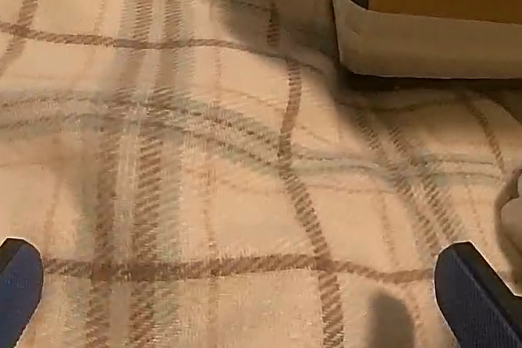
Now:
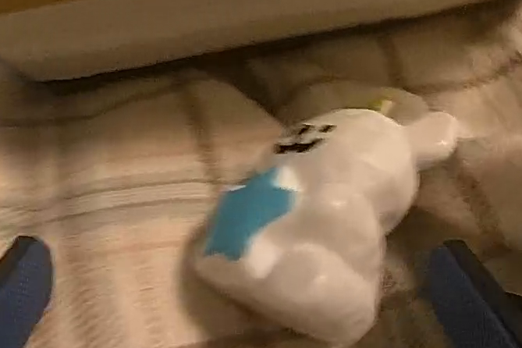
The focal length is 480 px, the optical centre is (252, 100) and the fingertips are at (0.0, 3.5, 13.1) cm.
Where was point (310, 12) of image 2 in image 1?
out of view
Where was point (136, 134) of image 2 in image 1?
[445, 126]
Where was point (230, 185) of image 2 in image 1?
[513, 171]
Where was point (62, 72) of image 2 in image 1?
[386, 70]
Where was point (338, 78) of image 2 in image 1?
out of view
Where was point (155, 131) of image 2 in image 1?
[458, 126]
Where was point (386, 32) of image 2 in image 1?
out of view
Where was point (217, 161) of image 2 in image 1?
[500, 155]
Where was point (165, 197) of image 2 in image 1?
[480, 172]
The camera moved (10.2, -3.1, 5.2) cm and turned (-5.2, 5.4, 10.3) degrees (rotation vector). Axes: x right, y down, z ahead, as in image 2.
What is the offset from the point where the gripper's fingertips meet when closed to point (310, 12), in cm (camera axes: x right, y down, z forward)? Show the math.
Match in image 1: out of view, so can't triangulate
Depth ≈ 13.9 cm
Right of the camera = (x - centre x) × depth / focal length = (310 - 252) × 13.9 / 480 = 1.7 cm
Down from the camera = (y - centre y) × depth / focal length = (12 - 100) × 13.9 / 480 = -2.5 cm
Offset = (right, down, depth) - fingertips = (1.7, -2.5, 13.9) - (0.0, 3.5, 13.1) = (1.7, -6.0, 0.8) cm
Between the fingers? no
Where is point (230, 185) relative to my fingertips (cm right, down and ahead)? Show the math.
Match in image 1: (513, 171)
Lens distortion: too large to triangulate
Depth ≈ 13.9 cm
Right of the camera = (x - centre x) × depth / focal length = (230 - 252) × 13.9 / 480 = -0.6 cm
Down from the camera = (y - centre y) × depth / focal length = (185 - 100) × 13.9 / 480 = 2.5 cm
Offset = (right, down, depth) - fingertips = (-0.6, 2.5, 13.9) - (0.0, 3.5, 13.1) = (-0.6, -1.0, 0.8) cm
Between the fingers? maybe
